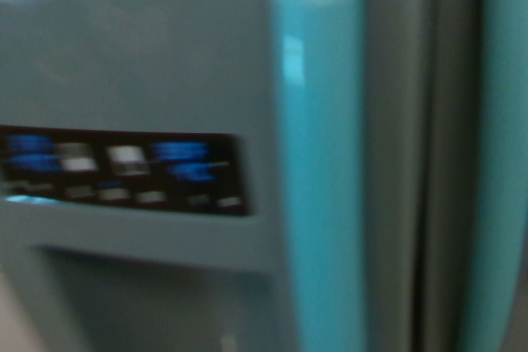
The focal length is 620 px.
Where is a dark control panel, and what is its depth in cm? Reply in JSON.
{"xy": [115, 168], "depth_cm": 17.9}
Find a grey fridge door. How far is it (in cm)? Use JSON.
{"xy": [125, 68], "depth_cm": 15.5}
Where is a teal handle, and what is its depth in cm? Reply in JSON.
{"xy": [320, 220], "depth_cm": 14.8}
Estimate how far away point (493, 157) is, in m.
0.221
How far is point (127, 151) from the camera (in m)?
0.173
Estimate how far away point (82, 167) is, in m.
0.183
